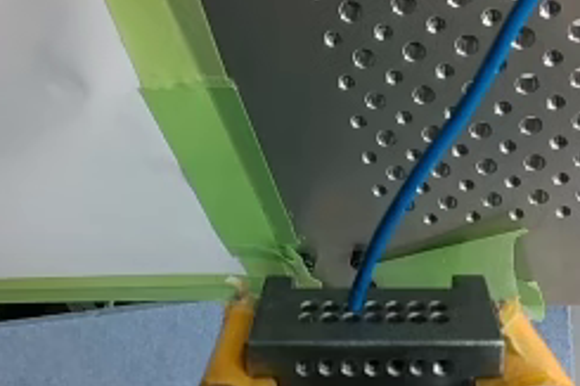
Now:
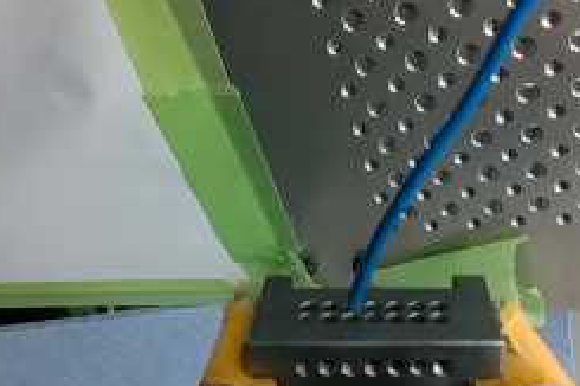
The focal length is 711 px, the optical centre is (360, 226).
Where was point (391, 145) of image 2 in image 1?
[389, 138]
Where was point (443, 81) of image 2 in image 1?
[441, 73]
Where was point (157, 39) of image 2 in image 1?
[153, 31]
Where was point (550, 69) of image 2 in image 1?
[549, 60]
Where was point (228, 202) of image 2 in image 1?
[226, 196]
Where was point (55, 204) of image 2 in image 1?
[52, 199]
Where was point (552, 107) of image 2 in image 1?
[551, 98]
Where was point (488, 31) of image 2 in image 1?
[487, 22]
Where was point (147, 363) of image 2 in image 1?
[146, 359]
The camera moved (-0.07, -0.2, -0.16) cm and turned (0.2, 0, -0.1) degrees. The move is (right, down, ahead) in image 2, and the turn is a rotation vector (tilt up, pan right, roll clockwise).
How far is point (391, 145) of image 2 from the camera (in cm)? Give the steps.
In image 1: (389, 138)
Lens distortion: small
Corrected for the turn = (389, 138) rotated by (-0.2, 0, 0.1) degrees = (389, 141)
Shift in y = 141 - 145 = -4 px, too small to triangulate
Estimated depth ≈ 31.4 cm
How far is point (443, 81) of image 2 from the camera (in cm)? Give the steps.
In image 1: (441, 73)
Lens distortion: small
Corrected for the turn = (441, 73) rotated by (-0.2, 0, 0.1) degrees = (441, 76)
Shift in y = 76 - 81 = -5 px, too small to triangulate
Estimated depth ≈ 28.4 cm
